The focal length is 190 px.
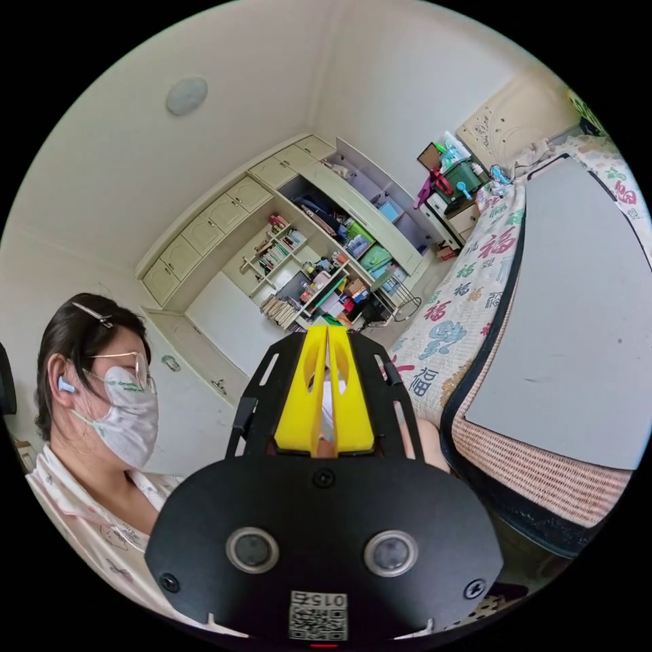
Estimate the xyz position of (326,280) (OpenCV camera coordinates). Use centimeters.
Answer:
(0.5, -100.1, 346.8)

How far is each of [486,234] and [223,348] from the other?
4540mm

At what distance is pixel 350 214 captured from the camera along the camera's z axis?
129.11 inches

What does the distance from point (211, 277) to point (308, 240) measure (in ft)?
7.491

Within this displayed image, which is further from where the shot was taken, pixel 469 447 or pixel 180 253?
pixel 180 253

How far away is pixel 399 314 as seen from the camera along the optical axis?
3.324 metres

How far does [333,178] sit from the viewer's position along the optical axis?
3.143m

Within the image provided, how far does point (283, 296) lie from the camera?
370.4 cm

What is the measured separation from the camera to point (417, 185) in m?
2.698

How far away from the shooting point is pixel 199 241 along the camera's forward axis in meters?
2.939

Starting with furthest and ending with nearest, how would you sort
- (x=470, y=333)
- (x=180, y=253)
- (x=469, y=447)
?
(x=180, y=253) > (x=470, y=333) > (x=469, y=447)

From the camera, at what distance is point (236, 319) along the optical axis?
3.818m

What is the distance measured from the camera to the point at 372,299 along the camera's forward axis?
359.9 cm

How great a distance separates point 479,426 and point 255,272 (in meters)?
4.324

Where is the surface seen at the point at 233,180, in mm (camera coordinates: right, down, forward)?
(-1855, -3053, 2829)

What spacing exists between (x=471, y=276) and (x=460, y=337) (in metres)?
0.483

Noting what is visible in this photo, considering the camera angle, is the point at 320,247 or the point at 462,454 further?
the point at 320,247

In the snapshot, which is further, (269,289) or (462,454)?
(269,289)

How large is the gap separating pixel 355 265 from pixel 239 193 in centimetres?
279.6

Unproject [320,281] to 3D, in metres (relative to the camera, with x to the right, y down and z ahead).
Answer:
(-0.109, -0.982, 3.492)

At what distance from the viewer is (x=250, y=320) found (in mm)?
3849

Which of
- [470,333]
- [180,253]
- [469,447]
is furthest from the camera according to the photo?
[180,253]

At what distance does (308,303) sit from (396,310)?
1.670m
